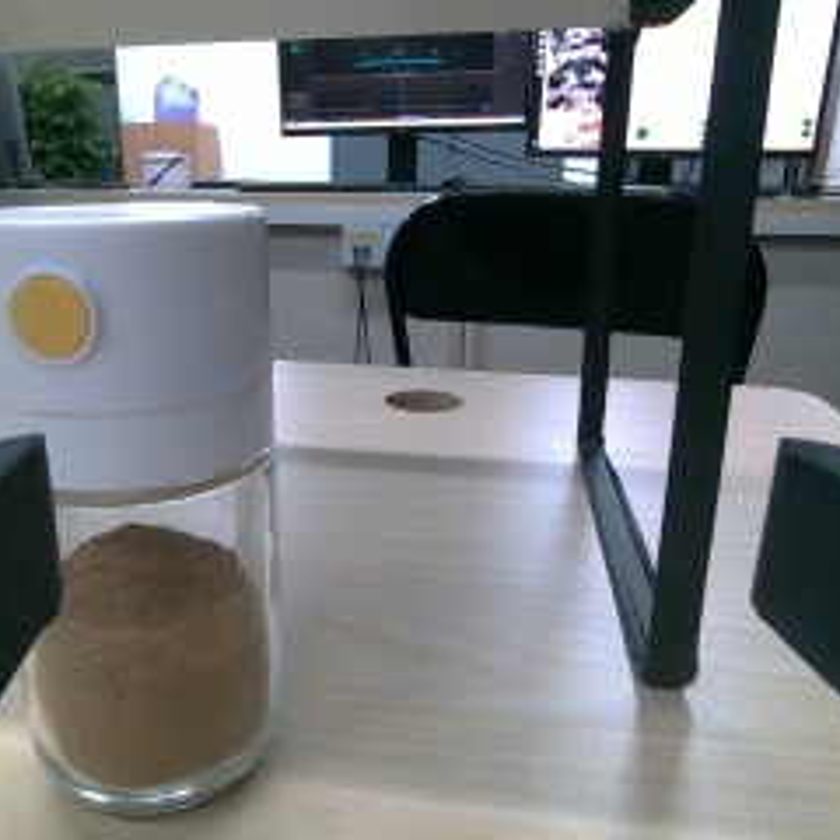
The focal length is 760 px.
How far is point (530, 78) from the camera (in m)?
1.686
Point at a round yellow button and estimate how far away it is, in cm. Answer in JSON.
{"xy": [54, 323], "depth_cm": 12.7}
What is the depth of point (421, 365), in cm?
161.0
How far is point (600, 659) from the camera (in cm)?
22.5
